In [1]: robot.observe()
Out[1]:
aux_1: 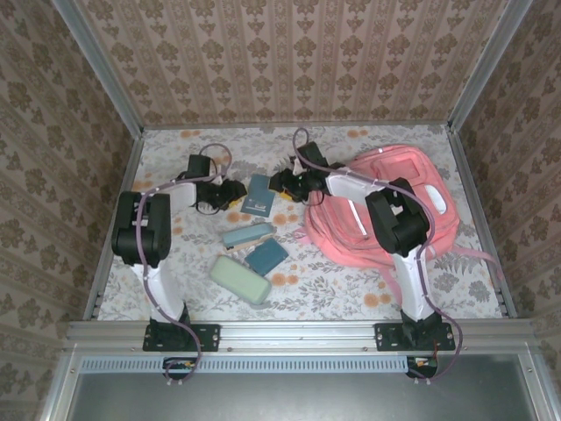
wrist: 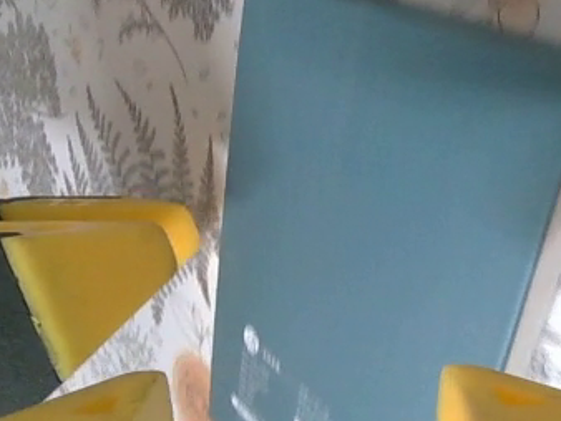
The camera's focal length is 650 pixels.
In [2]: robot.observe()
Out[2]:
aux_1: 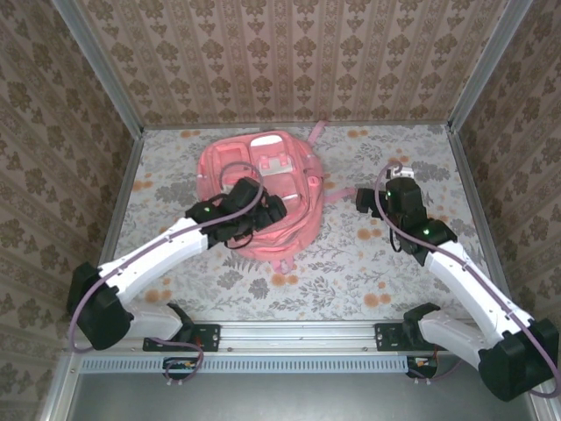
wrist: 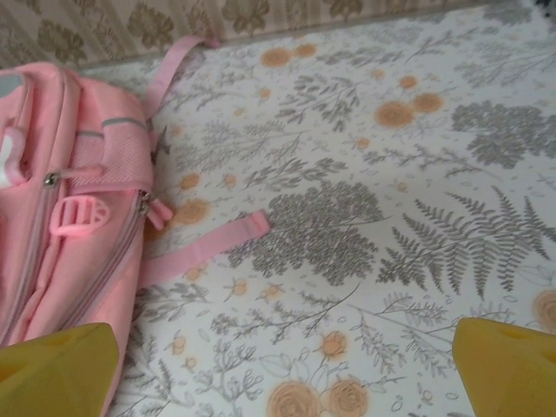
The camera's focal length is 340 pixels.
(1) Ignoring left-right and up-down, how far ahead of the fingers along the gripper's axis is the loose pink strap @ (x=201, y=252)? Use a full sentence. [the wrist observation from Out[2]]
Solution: The loose pink strap @ (x=201, y=252) lies ahead of the gripper tips, along the gripper axis, by 20.7 centimetres.
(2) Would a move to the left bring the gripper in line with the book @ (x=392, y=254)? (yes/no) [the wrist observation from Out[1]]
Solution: no
